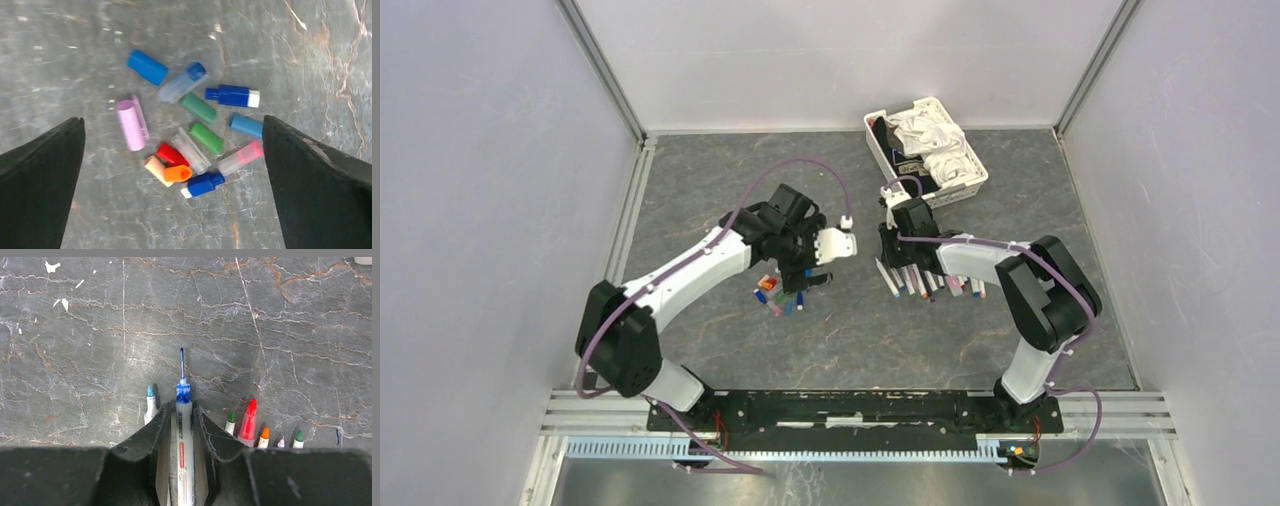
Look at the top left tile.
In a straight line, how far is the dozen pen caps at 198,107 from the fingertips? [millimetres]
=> about 99 millimetres
